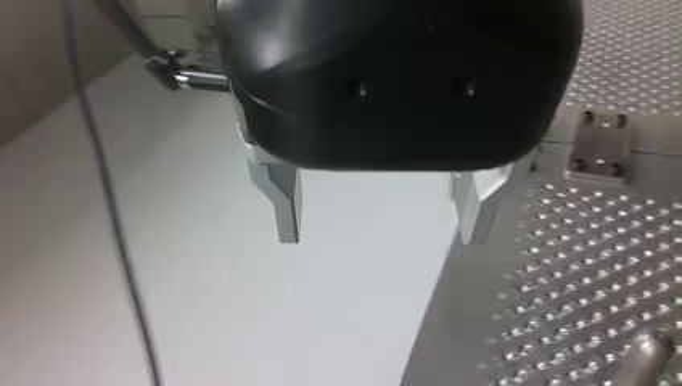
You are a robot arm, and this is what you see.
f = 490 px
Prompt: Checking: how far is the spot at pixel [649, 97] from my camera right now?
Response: It's about 20.4in away.

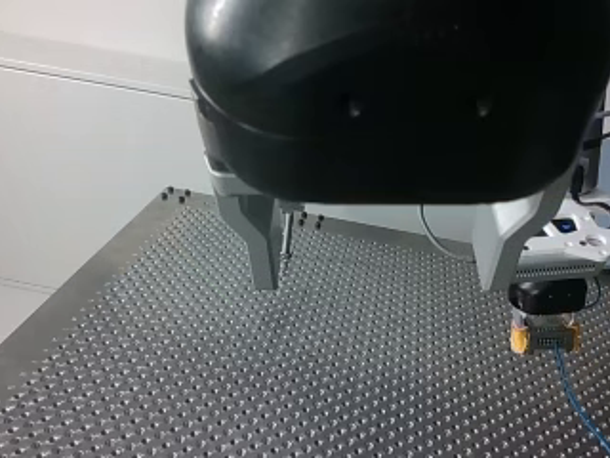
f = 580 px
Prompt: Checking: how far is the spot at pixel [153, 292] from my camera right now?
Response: It's about 30.1in away.

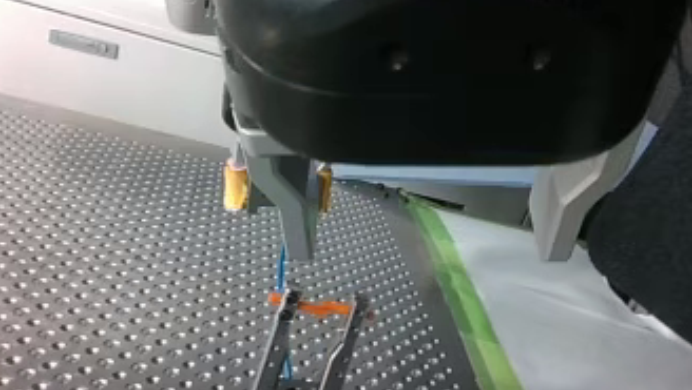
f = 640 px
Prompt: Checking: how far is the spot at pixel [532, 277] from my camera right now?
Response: It's about 30.4in away.

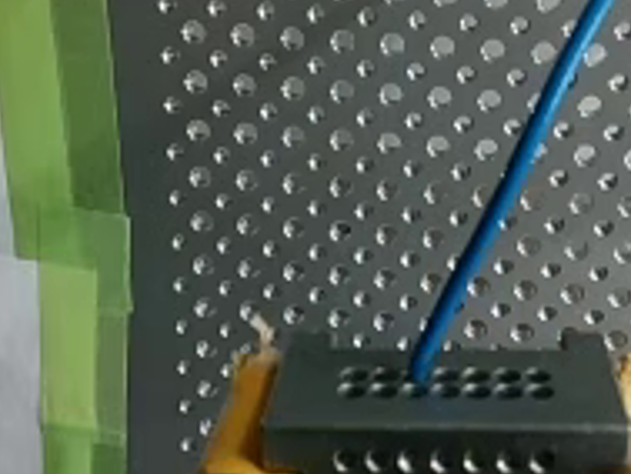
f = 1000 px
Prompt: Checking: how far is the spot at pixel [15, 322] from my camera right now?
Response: It's about 18.6in away.

